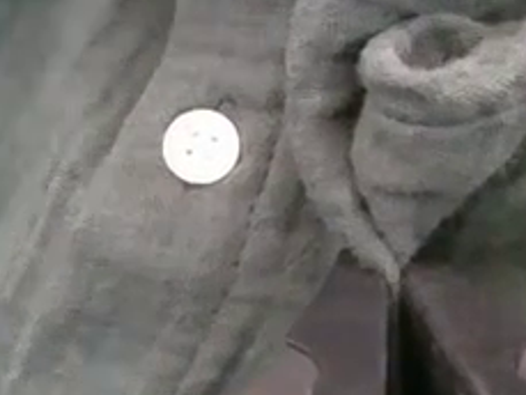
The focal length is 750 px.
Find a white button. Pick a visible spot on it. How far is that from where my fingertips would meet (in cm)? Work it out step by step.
Where the fingertips would meet: pixel (376, 297), depth ≈ 10.9 cm
White button: pixel (200, 148), depth ≈ 10.9 cm
Ahead = object depth - fingertip depth = 10.9 - 10.9 = 0.0 cm
Right of the fingertips ≈ -2.6 cm
Down from the fingertips ≈ -2.2 cm
Distance = √(ahead² + right² + down²) = √(0.0² + (-2.6)² + (-2.2)²) = 3.4 cm
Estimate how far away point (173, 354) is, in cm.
10.5
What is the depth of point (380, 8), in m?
0.093
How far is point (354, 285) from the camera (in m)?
0.090
